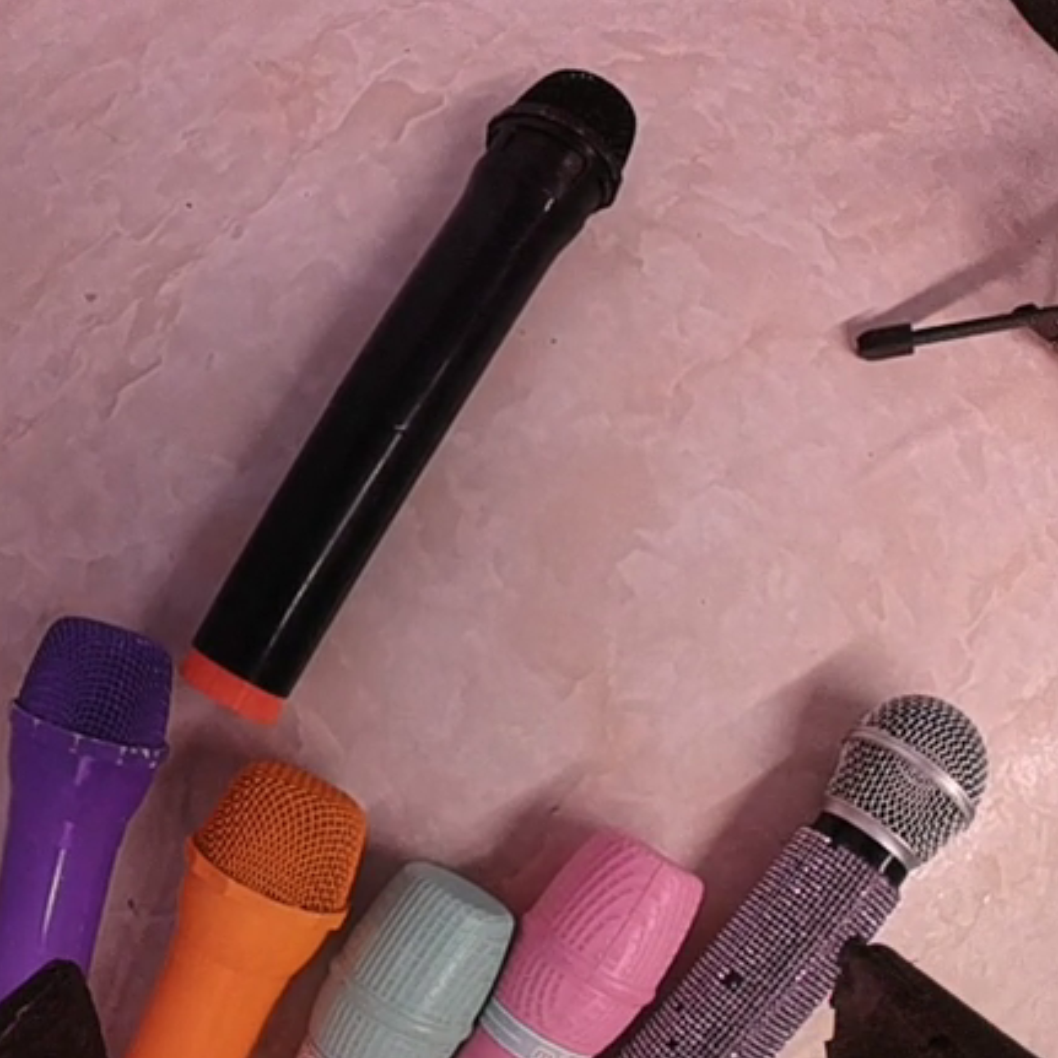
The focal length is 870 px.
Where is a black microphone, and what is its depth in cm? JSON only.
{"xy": [548, 170], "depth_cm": 25.5}
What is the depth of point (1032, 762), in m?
0.275
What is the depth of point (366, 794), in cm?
26.4
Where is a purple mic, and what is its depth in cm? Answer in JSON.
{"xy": [909, 779], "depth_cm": 22.6}
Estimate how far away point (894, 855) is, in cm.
22.7
